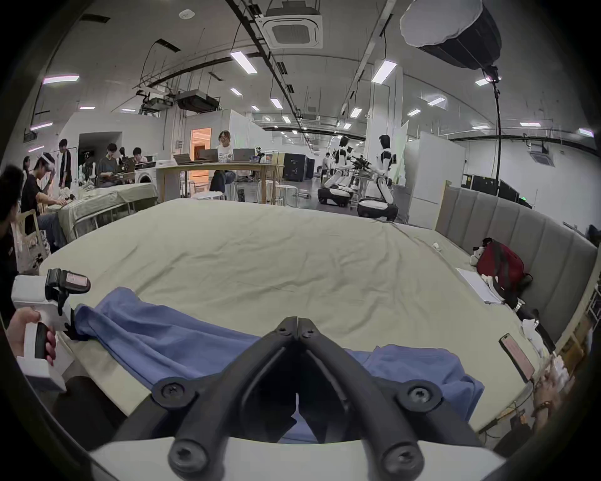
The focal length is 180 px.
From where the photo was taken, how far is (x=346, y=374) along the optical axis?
0.06 m

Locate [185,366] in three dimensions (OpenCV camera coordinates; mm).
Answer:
(-159, 174, 172)

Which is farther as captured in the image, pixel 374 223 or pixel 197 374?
pixel 374 223

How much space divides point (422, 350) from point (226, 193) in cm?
302.7

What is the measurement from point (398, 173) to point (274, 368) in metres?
3.87

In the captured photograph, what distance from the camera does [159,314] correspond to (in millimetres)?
237

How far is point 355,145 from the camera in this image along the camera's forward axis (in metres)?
7.66

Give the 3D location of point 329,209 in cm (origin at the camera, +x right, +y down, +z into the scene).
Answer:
(56.7, -61.9, 344.7)

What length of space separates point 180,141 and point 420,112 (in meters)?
10.57

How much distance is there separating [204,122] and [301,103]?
15.114 ft

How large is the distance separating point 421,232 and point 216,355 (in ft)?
3.86

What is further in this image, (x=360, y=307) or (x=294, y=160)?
(x=294, y=160)

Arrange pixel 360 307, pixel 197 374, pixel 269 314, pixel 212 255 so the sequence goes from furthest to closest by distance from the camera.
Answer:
1. pixel 212 255
2. pixel 360 307
3. pixel 269 314
4. pixel 197 374

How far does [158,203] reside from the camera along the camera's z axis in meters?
1.72

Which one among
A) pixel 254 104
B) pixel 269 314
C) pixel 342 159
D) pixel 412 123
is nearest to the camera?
pixel 269 314

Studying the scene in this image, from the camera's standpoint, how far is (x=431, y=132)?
614.8 cm

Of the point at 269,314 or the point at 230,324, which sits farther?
the point at 269,314

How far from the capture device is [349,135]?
733.8cm

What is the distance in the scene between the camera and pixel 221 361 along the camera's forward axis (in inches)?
7.67

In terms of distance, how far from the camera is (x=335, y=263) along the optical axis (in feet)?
1.70

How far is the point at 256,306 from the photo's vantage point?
32.8cm

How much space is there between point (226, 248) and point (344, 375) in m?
0.53

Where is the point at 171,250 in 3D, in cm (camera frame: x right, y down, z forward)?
(-40.6, 3.1, 46.4)
